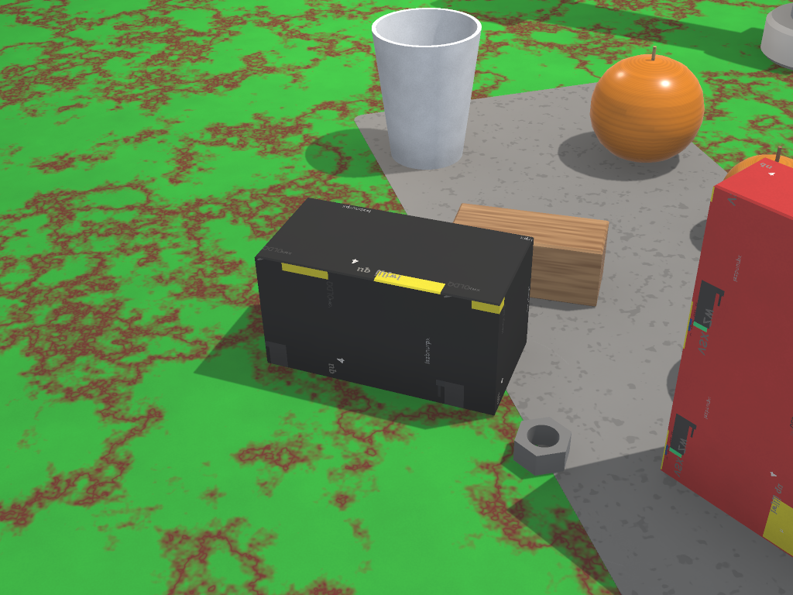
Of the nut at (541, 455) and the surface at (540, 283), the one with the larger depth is the surface at (540, 283).
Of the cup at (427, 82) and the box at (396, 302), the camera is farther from the cup.
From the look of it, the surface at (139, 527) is 469 mm from the camera.
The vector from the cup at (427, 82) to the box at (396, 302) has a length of 249 mm.
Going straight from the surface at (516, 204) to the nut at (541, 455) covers 266 mm.
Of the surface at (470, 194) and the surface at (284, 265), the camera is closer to the surface at (284, 265).
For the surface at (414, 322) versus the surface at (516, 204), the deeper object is the surface at (516, 204).
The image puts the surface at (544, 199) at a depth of 711 mm.
